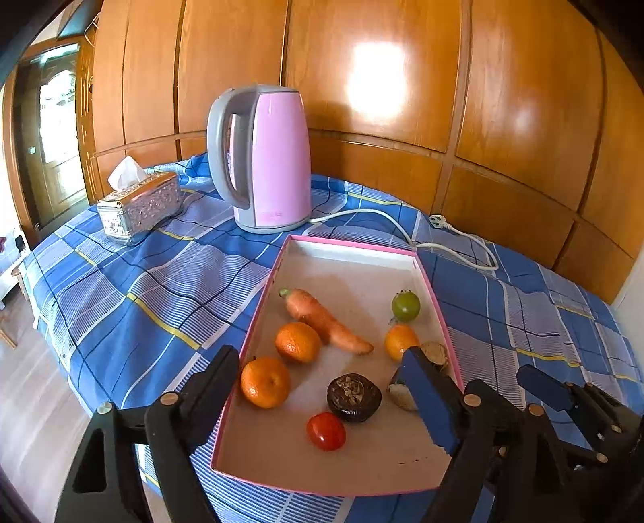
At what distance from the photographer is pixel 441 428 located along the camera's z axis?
2.46 inches

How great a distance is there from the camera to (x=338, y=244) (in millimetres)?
338

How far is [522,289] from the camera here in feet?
1.137

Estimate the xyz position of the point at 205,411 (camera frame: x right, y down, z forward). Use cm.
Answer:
(-4.0, 4.5, 7.1)

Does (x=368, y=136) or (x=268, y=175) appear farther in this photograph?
(x=368, y=136)

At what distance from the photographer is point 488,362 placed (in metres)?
0.228

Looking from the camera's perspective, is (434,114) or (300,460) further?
(434,114)

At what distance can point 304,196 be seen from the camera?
1.310 ft

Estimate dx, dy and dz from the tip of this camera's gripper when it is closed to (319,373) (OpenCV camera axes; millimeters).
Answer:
(0, 48, 78)

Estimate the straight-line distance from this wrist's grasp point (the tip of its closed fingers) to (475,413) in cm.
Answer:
8.8

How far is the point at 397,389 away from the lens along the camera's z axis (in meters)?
0.189

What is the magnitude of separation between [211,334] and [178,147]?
2.272 feet

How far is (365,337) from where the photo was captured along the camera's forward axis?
9.71 inches

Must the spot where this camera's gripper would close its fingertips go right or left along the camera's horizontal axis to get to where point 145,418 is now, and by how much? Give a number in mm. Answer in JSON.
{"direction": "left", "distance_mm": 56}

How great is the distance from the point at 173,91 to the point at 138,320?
715mm

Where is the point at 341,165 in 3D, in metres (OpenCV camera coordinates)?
(0.050, -0.256, 0.510)

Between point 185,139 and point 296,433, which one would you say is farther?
point 185,139

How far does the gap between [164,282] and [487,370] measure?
420mm

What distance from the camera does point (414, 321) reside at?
0.268 m

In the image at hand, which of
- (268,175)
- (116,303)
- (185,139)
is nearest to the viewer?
(116,303)

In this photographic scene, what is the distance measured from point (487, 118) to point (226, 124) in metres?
0.480

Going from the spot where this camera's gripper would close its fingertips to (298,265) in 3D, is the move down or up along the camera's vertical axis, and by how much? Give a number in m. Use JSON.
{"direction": "up", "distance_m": 0.055}

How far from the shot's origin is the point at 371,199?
1.676ft

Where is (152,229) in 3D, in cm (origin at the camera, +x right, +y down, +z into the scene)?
(-33.4, -10.2, 40.6)

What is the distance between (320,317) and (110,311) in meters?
0.279

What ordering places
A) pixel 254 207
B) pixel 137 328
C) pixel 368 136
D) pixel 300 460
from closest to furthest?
pixel 300 460 → pixel 137 328 → pixel 254 207 → pixel 368 136

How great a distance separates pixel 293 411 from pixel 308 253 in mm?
221
